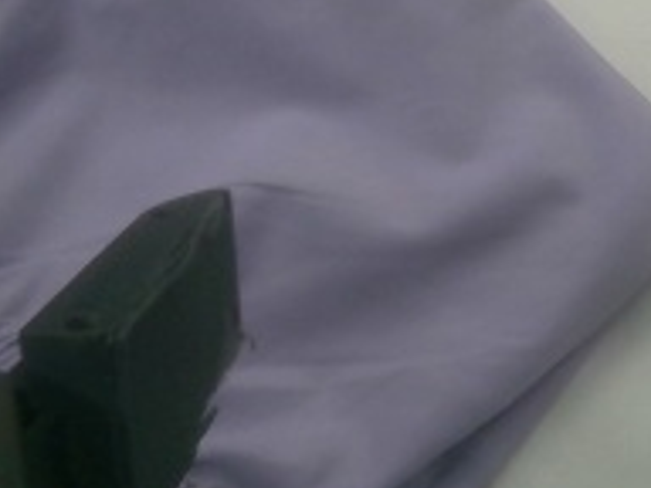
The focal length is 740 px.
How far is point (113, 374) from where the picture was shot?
0.068 m

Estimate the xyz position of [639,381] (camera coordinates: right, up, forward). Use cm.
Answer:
(7.4, -3.2, 16.7)

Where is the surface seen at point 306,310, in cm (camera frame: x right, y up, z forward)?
(-0.4, -1.5, 17.3)

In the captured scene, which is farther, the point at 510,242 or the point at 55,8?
the point at 55,8

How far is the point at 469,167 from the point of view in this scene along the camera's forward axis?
0.184 metres

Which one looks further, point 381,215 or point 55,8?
point 55,8

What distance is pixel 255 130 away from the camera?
0.690ft

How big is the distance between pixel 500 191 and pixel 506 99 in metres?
0.028

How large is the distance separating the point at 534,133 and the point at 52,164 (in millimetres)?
136

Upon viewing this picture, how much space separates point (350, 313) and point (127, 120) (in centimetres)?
9.9

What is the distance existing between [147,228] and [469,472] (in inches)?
3.89

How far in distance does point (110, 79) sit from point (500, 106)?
0.393 ft

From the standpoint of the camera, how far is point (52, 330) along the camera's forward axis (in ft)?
0.224

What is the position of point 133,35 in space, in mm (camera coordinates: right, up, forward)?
(-58, 64, 230)

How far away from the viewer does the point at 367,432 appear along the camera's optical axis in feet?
0.510

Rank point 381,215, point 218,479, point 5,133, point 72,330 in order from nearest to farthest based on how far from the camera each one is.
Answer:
point 72,330 < point 218,479 < point 381,215 < point 5,133

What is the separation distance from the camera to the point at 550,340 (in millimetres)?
164

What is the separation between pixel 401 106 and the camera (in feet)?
0.652

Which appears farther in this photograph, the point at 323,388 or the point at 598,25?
the point at 598,25

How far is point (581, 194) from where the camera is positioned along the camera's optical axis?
0.174 meters

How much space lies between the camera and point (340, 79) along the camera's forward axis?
20.7 centimetres

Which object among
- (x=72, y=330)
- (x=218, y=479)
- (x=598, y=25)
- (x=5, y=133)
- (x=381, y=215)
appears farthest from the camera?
(x=598, y=25)

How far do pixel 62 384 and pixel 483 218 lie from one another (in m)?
0.124
